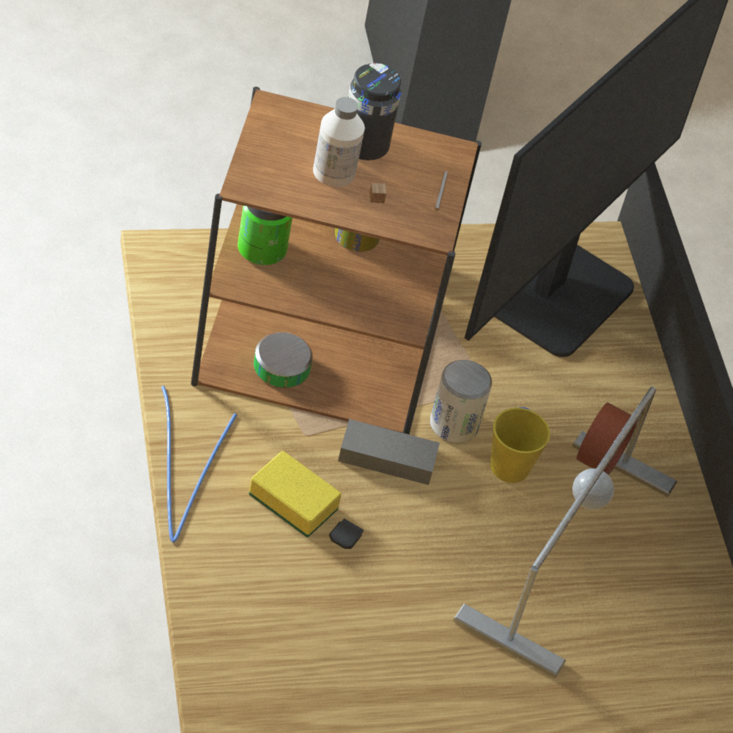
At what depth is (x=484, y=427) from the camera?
3195mm

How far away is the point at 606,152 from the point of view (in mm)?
3151

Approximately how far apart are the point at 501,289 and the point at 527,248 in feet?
0.226

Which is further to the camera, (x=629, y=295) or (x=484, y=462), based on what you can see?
(x=629, y=295)

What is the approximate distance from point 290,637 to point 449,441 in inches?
16.74

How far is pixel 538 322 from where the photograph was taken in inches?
131.26

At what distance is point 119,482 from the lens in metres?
3.930

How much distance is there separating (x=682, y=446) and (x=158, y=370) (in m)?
0.790

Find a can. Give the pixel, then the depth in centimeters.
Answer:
[283, 360], 316.7 centimeters

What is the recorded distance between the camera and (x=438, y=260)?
3124 mm

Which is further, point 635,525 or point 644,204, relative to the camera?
point 644,204

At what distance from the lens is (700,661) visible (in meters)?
2.978

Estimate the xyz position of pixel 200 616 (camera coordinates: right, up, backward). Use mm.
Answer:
(-224, -337, -2908)

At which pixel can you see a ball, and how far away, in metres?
[597, 492], 2.943 metres

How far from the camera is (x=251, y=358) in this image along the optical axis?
10.522ft

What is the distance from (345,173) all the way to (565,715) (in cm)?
78.6

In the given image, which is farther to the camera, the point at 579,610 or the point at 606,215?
the point at 606,215

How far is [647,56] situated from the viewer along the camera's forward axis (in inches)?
120.17

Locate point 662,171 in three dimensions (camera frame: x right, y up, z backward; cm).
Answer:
(64.3, 42.3, -468.2)
